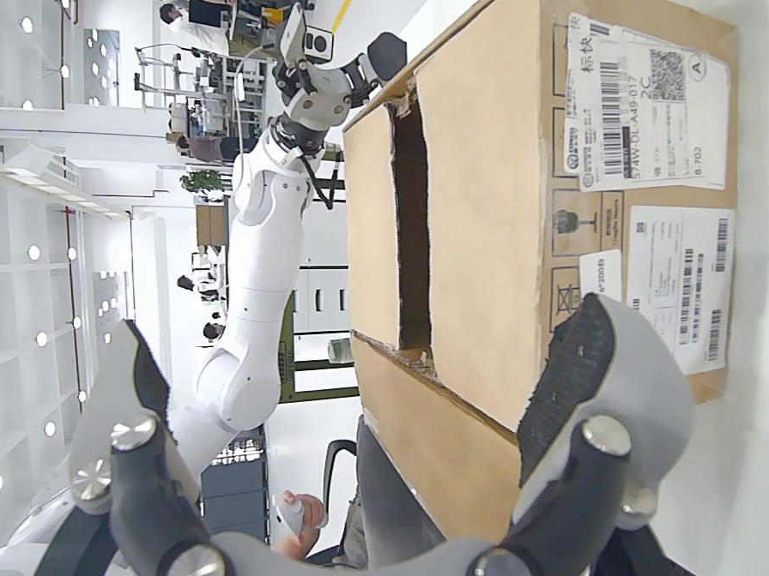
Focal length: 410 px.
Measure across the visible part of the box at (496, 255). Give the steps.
Actual size ≈ 38.2 cm
Endpoints: (354, 348), (737, 100)
Apparent size = √((737 - 354)² + (348 - 100)²) = 456 px
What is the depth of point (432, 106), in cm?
27.9
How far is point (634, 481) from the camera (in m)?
0.074
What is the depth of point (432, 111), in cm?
27.8
